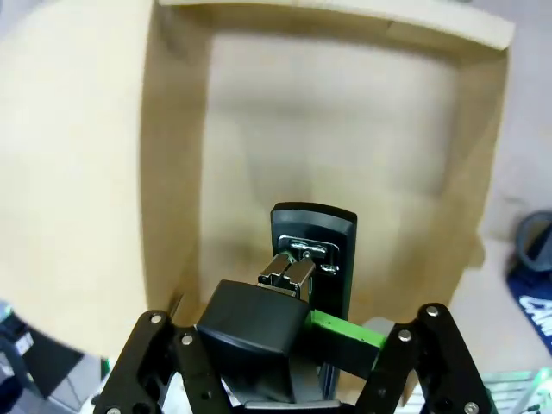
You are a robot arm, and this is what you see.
**Question:** Estimate depth: pixel column 90, row 137. (Unit: centimeters)
**Answer:** 15.4 cm

**Question:** What's the spatial distance between pixel column 470, row 263 and pixel column 151, row 34, in centimeters?
**Answer:** 21.2 cm

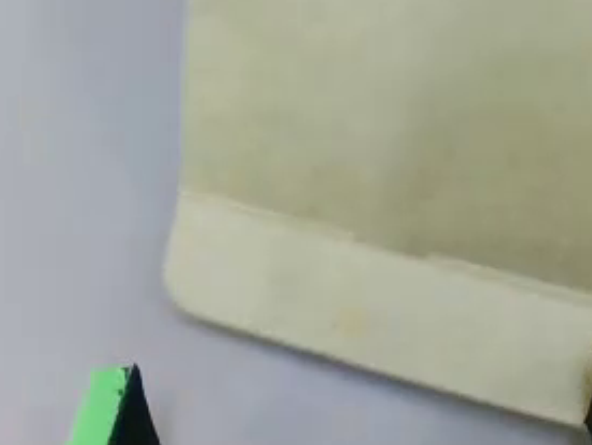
**Question:** Estimate depth: pixel column 448, row 99. (Unit: centimeters)
**Answer:** 14.4 cm

**Question:** What's the spatial distance between pixel column 31, row 44 and pixel column 328, row 372, in centimeters?
**Answer:** 11.1 cm

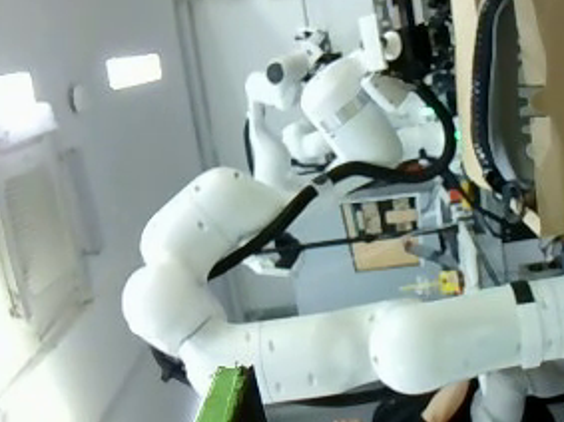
**Question:** Estimate depth: pixel column 557, row 104. (Unit: centimeters)
**Answer:** 55.6 cm

**Question:** What's the spatial distance between pixel column 557, row 104 and pixel column 180, row 263, in centimeters?
**Answer:** 60.1 cm

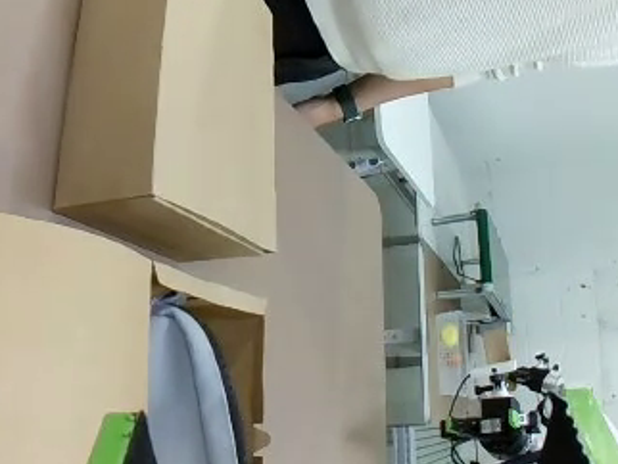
**Question:** Estimate depth: pixel column 125, row 232. (Unit: centimeters)
**Answer:** 53.2 cm

**Question:** What's the spatial distance between pixel column 494, row 271 and pixel column 582, row 137, in centimeters?
**Answer:** 168.4 cm

